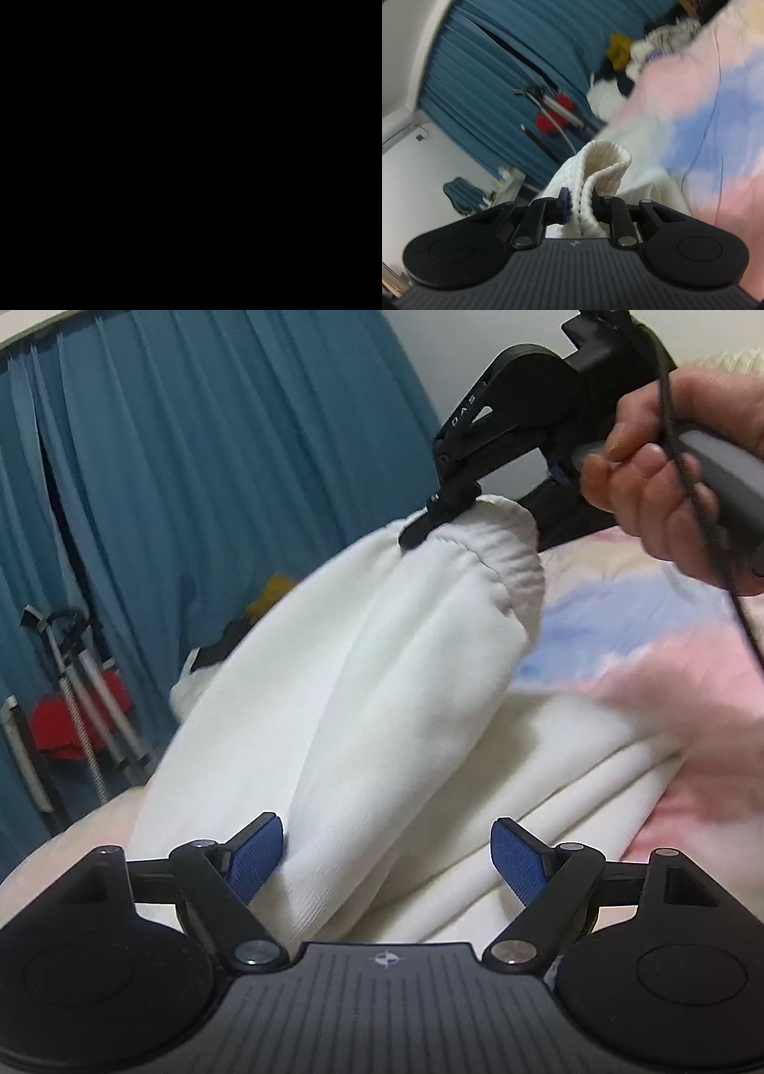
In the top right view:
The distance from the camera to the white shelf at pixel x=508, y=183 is 171.7 cm.
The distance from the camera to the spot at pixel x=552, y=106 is 140.1 cm.
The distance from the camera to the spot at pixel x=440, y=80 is 157.0 cm.
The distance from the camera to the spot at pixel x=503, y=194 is 163.2 cm.
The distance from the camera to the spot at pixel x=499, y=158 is 207.6 cm.
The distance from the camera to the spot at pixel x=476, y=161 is 213.2 cm.
